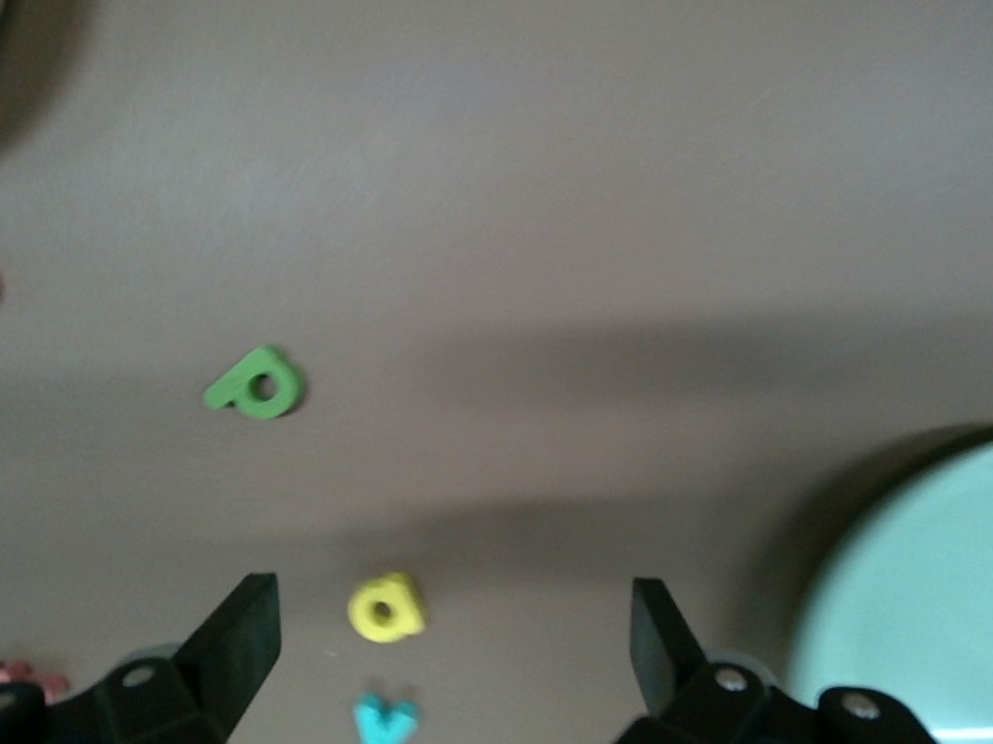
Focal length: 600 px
[request] If the dark green letter at x=253, y=386 were slid sideways to the nearer side edge of the photo, which edge would it reach, left or right?
[reply] Left.
[request] If each half of the frame held a separate inventory, which half's inventory, left or right, would contain the dark green letter at x=253, y=386?
[reply] Left.
